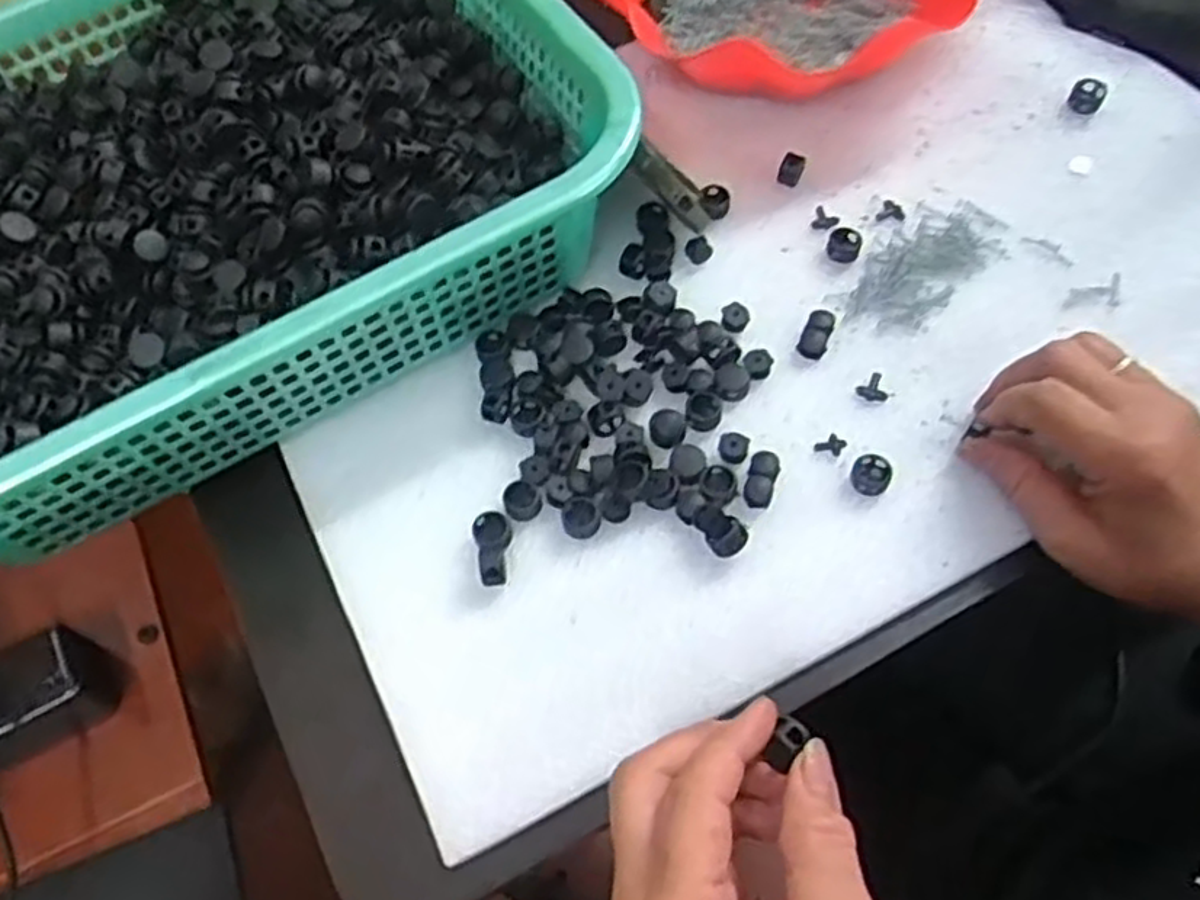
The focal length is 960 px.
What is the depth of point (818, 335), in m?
0.469
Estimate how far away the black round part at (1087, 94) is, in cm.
52.2
